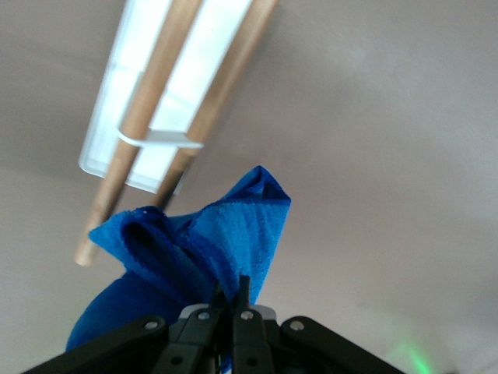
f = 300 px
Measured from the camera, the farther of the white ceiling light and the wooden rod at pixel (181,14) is the white ceiling light.
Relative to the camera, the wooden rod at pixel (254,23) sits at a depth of 18.0 cm.
